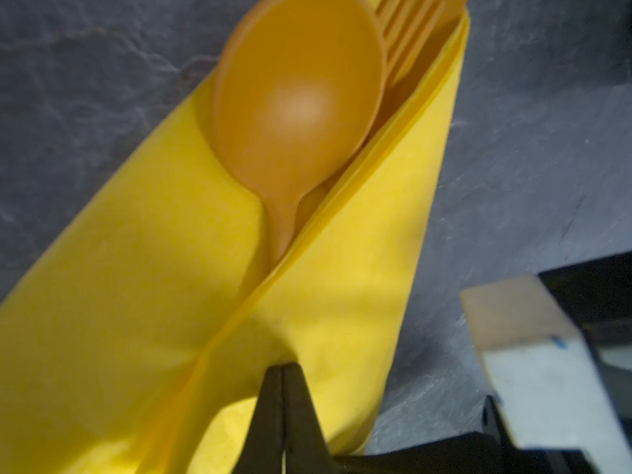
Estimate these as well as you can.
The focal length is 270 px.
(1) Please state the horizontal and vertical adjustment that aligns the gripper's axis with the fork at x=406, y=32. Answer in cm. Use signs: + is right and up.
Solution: 3.5, 9.8
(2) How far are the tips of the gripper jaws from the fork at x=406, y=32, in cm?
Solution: 10.7
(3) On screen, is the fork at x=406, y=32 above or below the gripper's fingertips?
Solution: above
